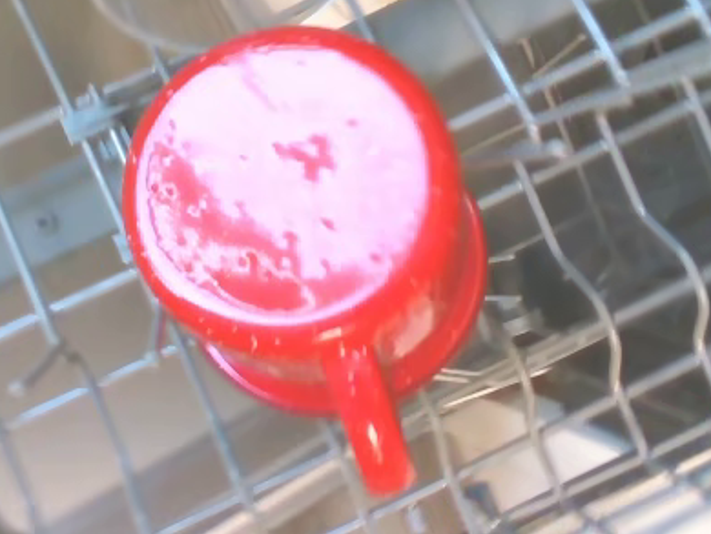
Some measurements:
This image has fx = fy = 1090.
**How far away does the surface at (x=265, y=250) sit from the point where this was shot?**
Approx. 0.243 m.

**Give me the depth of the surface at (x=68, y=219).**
Approx. 0.368 m.

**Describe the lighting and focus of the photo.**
Bright, overexposed and slightly blurry.

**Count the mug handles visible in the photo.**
One handle.

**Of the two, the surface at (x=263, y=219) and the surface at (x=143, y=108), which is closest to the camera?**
The surface at (x=263, y=219).

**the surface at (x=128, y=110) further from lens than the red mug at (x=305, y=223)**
Yes.

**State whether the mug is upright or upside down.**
The mug is upside down.

